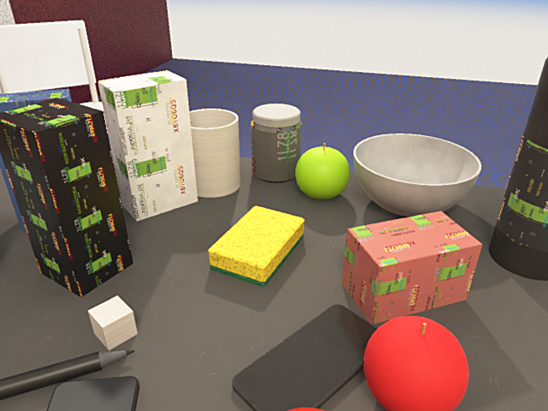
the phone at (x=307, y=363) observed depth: 15.7 inches
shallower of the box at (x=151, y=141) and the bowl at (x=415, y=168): the box
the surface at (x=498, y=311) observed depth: 18.3 inches
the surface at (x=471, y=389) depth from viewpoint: 15.1 inches
